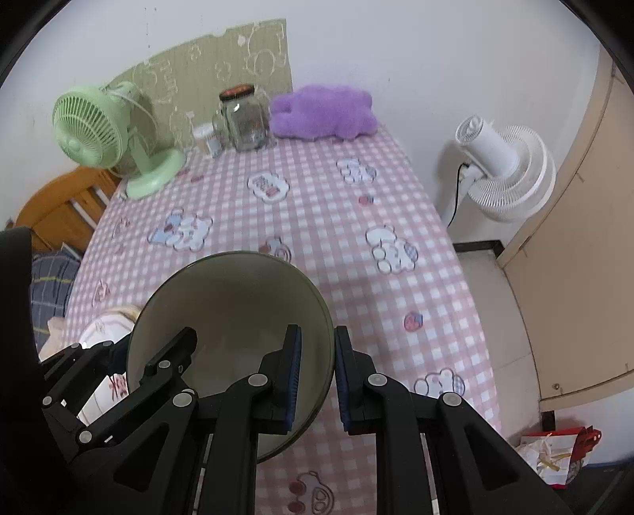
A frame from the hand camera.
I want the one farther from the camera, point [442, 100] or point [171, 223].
point [442, 100]
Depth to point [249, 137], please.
0.432 m
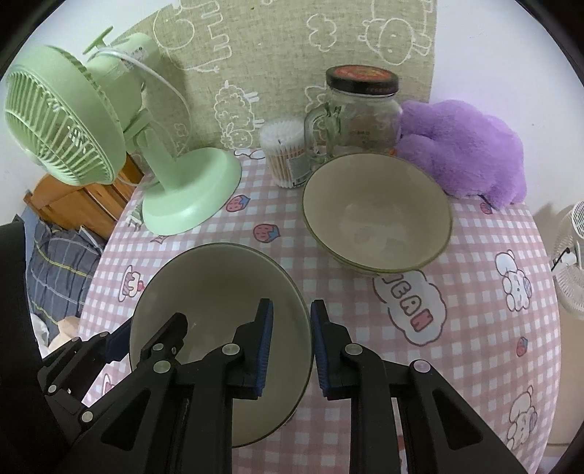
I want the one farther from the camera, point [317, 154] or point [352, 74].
point [317, 154]
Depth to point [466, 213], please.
0.220 m
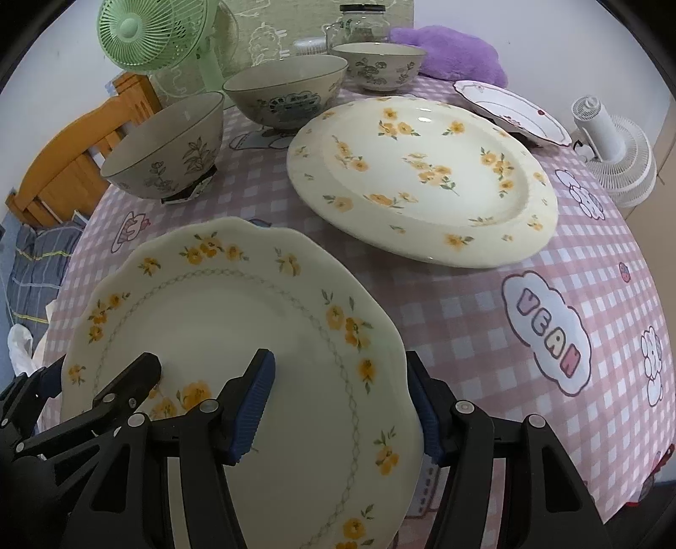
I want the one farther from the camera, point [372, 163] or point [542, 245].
point [372, 163]
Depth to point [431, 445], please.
0.070 m
